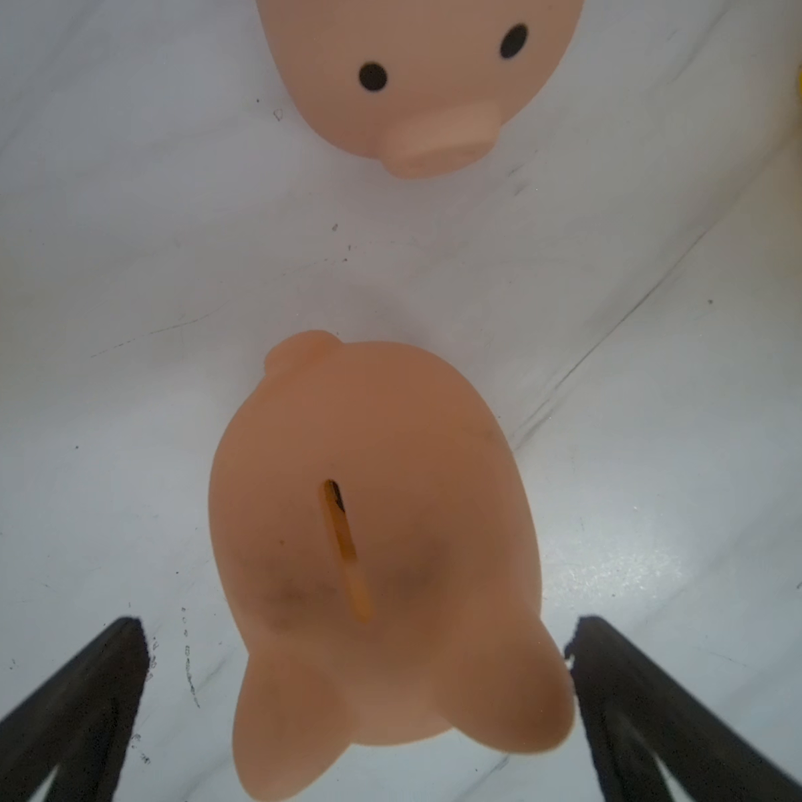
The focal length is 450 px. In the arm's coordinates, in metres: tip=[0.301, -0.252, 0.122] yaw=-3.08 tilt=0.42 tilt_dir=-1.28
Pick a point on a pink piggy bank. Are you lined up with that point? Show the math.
Pink piggy bank: at (408, 79)
Going straight down, the gripper lands at: (385, 494)
Gap right in the picture ≈ 0.010 m
Gap up in the picture ≈ 0.126 m
Picture right, in the arm's axes = (cos(yaw), sin(yaw)) = (cos(-3.08), sin(-3.08)) = (-0.998, -0.062)
Picture up, in the arm's axes = (-sin(yaw), cos(yaw)) = (0.062, -0.998)
Move = gap right · picture right + gap up · picture up = 0.010 · (-0.998, -0.062) + 0.126 · (0.062, -0.998) = (-0.002, -0.126) m
Target = tip + move = (0.301, -0.252) + (-0.002, -0.126) = (0.299, -0.378) m
Length of the move = √((-0.002)² + (-0.126)²) = 0.126 m
Lined up (within 0.02 m)? 0.126 ≥ 0.02, so no
